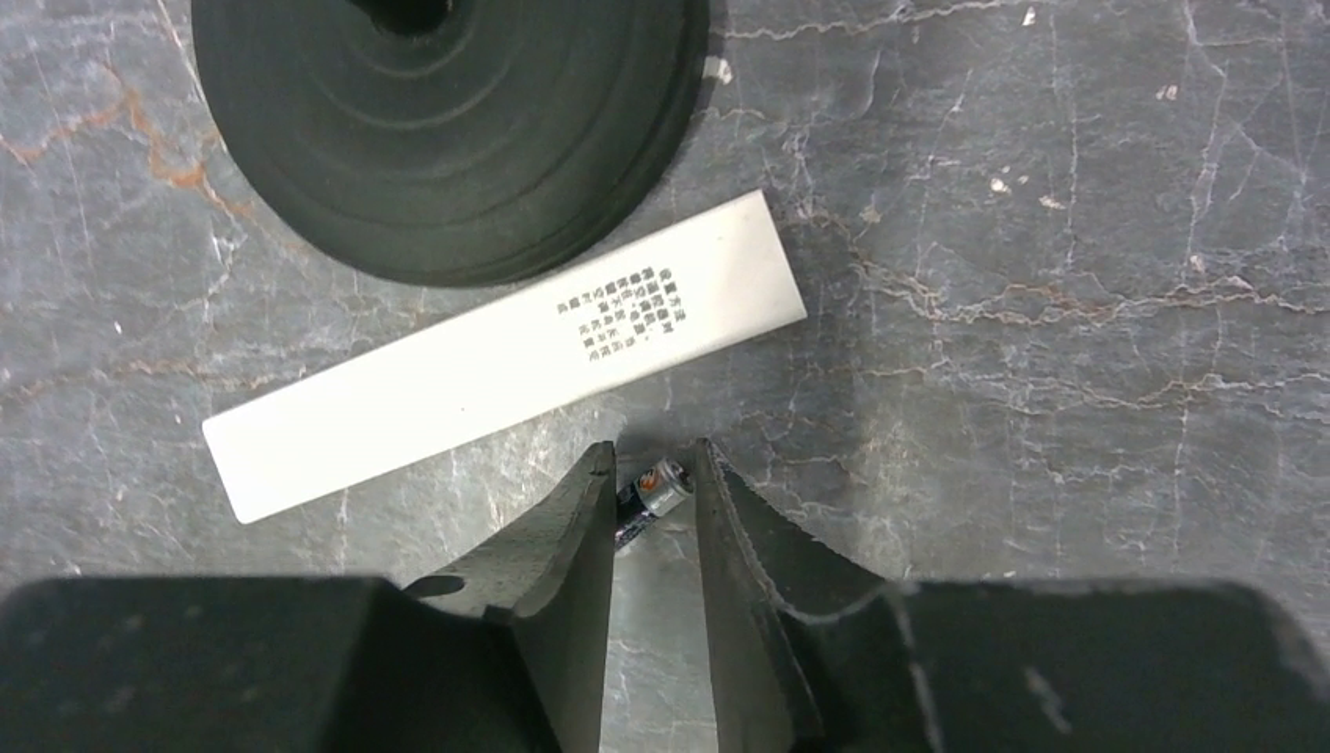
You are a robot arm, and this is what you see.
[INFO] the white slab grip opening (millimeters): 28
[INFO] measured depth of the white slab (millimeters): 156
